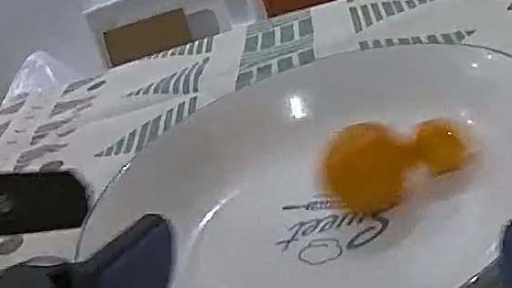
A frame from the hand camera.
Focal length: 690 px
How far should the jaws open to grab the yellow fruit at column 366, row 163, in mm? 33 mm
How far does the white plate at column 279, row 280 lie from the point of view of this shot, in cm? 26.1 cm
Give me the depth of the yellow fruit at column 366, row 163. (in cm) 27.4 cm
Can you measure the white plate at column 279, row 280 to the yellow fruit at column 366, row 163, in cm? 5.9 cm
